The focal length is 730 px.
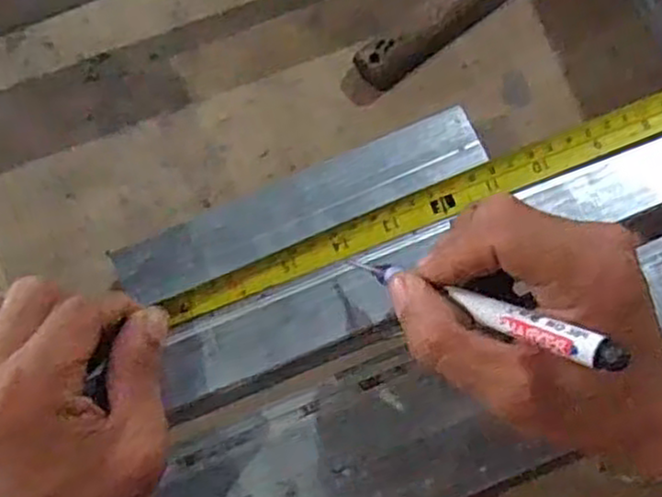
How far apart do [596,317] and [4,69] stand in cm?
51.0

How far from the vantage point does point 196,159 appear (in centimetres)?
57.3

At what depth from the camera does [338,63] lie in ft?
1.950

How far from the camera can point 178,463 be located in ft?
1.078

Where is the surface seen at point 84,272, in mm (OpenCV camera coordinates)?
(-185, 20, 549)

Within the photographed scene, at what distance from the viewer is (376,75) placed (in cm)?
57.4

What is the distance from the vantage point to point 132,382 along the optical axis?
0.991 feet

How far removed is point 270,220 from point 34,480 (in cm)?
27.3

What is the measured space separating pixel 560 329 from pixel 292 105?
1.237 feet

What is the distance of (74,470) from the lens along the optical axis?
10.66 inches

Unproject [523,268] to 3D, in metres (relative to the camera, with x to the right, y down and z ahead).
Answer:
(0.067, 0.008, 0.252)

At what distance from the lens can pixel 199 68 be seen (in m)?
0.590

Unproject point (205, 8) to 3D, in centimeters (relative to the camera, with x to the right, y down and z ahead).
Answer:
(-10.1, -19.1, 60.0)

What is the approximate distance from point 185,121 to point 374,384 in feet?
1.053

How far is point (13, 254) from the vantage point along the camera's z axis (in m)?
0.548

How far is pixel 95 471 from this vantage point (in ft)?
0.899

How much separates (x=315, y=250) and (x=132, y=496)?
133mm
